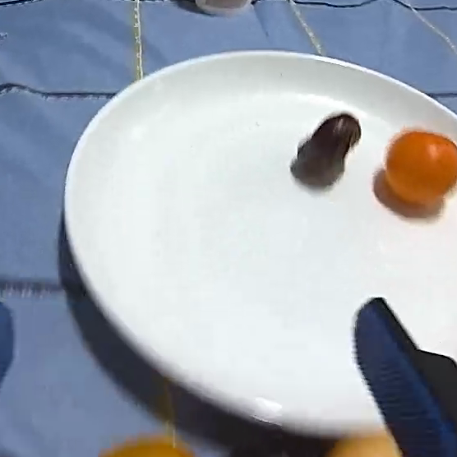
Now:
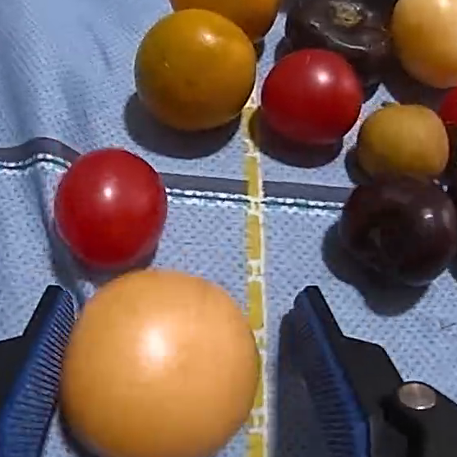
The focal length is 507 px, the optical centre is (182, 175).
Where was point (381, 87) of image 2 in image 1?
out of view
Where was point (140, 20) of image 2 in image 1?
out of view
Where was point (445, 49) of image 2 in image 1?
out of view
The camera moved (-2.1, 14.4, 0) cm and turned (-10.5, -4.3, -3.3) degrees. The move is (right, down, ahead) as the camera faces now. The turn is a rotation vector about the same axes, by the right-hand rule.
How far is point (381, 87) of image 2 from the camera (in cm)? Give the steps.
Match in image 1: out of view, so can't triangulate
Depth ≈ 17.7 cm
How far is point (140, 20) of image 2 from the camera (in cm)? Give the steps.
Match in image 1: out of view, so can't triangulate
Depth ≈ 19.4 cm
